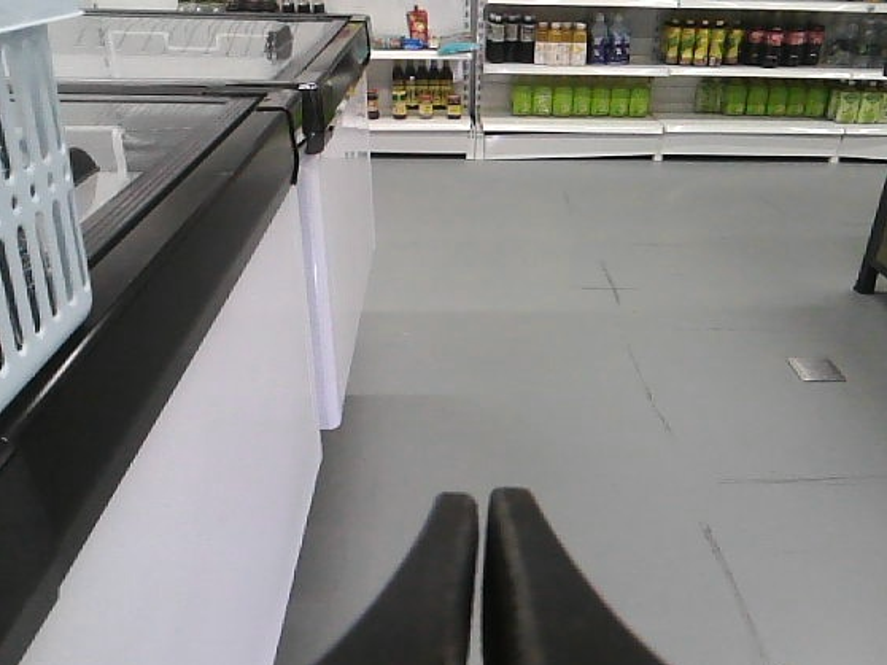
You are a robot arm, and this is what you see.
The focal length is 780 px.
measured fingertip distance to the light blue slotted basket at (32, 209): 29 centimetres
